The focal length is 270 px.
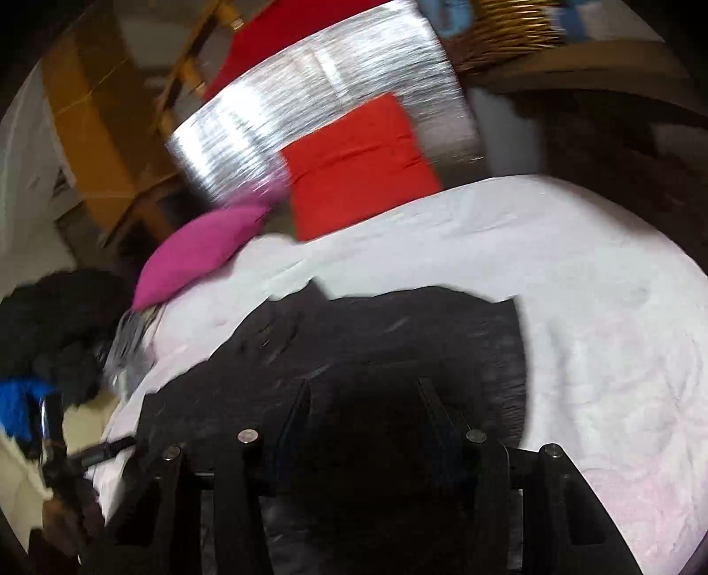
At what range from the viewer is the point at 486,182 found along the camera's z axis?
46.4 centimetres

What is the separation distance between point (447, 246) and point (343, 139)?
0.512m

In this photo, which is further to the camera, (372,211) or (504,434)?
(372,211)

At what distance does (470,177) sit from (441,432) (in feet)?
2.772

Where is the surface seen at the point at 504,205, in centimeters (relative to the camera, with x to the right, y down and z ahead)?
(22.8, -16.6, 35.7)

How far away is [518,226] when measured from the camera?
29.7cm

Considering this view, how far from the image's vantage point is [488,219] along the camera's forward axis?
13.64 inches

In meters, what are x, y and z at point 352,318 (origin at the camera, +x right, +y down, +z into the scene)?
(-0.006, 0.007, 0.274)

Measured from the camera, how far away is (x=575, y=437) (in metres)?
0.113

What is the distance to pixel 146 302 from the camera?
0.582m

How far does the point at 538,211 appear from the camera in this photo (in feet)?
0.994

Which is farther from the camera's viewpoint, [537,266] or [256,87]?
[256,87]

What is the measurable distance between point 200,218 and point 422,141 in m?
0.687

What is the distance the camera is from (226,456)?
0.203ft

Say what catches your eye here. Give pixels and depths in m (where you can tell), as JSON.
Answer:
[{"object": "wicker basket", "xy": [508, 26]}, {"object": "silver foil panel", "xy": [309, 102], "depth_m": 0.635}, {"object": "jacket", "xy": [398, 327], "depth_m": 0.228}]

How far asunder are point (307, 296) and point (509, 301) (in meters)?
0.265

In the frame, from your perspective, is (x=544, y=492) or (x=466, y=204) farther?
(x=466, y=204)

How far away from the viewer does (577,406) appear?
4.96 inches
